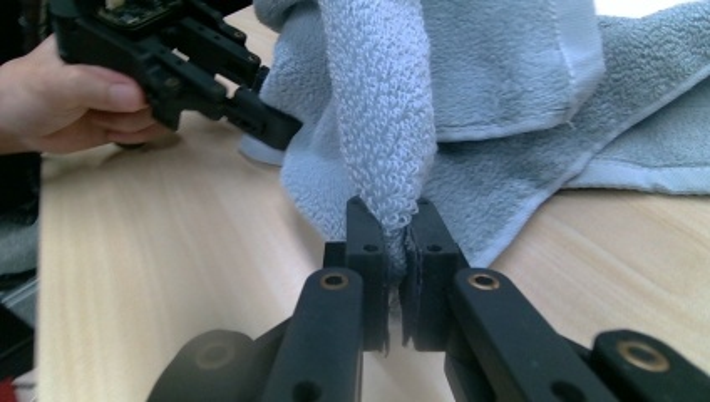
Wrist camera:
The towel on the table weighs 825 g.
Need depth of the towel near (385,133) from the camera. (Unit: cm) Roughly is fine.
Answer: Approx. 10 centimeters.
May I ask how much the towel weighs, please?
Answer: 825 g
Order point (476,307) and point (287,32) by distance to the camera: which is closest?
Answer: Point (476,307).
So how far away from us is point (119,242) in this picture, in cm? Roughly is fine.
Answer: Approx. 22 centimeters.
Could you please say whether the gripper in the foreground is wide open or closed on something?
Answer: Its jaws are closed on a piece of the fabric.
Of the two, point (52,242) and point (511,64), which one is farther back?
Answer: Point (52,242).
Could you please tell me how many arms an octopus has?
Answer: Eight arms
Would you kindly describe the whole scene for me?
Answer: A black gripper in the foreground is pinching a light blue-grey towel above a pale wood-grain table. On the left, a person's hand is holding another black gripper-like device close to the fabric. The rest of the towel lies loosely across the table behind.
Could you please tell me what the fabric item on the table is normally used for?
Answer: It is normally used for drying things, such as hands or skin.
